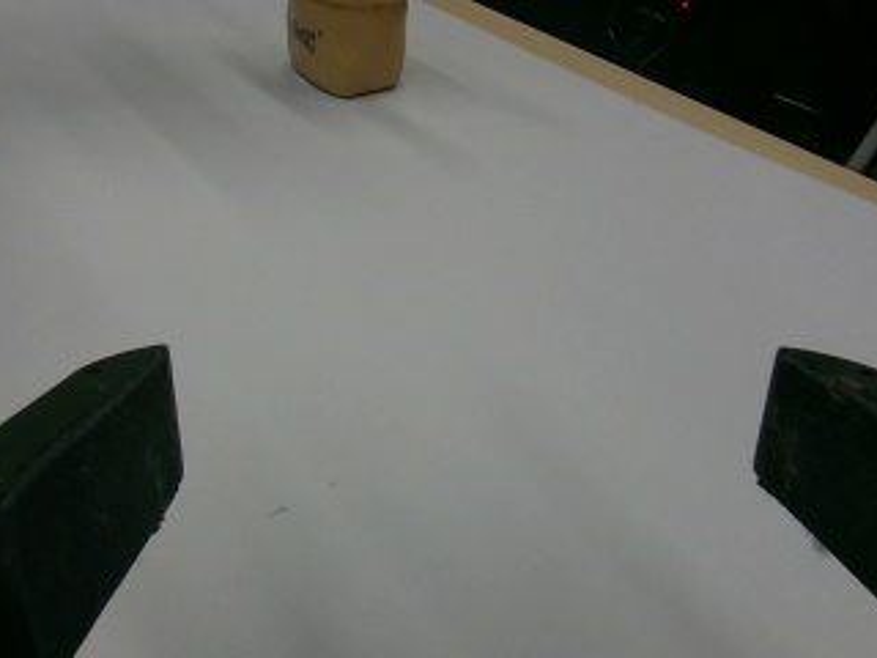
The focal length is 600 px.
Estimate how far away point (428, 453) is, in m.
0.203
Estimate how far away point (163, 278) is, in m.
0.253
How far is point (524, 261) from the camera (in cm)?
28.4
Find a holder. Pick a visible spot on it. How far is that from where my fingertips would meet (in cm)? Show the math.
Where the fingertips would meet: pixel (462, 374), depth ≈ 11.2 cm
Holder: pixel (346, 42), depth ≈ 36.5 cm
Ahead = object depth - fingertip depth = 36.5 - 11.2 = 25.3 cm
Right of the fingertips ≈ -5.0 cm
Down from the fingertips ≈ -18.5 cm
Distance = √(ahead² + right² + down²) = √(25.3² + (-5.0)² + (-18.5)²) = 31.7 cm
